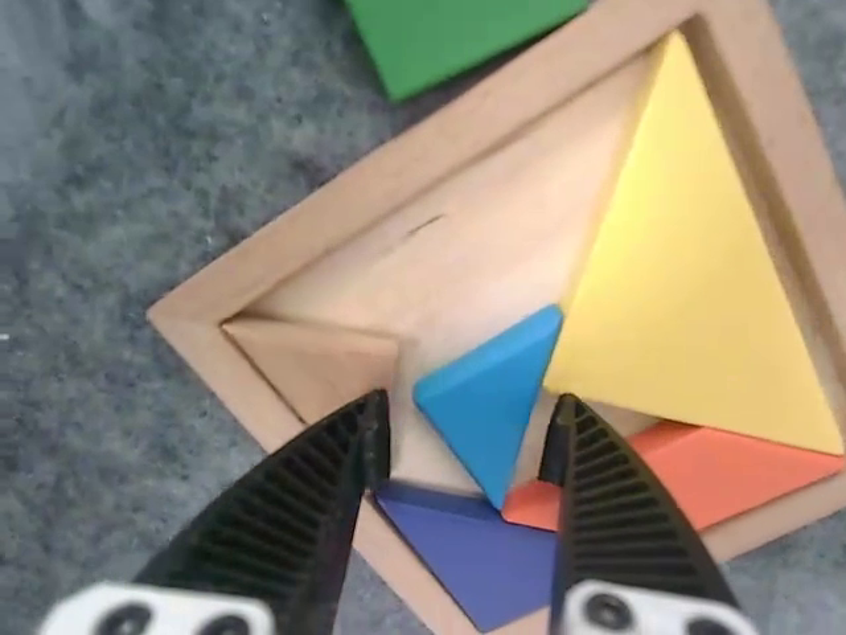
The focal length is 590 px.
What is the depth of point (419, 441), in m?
0.136
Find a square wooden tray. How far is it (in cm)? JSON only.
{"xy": [265, 273], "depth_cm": 11.5}
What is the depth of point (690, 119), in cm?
10.6
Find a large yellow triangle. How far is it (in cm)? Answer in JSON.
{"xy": [674, 293], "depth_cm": 11.8}
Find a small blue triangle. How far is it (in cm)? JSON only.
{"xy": [489, 397], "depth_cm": 12.6}
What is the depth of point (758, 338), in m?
0.121
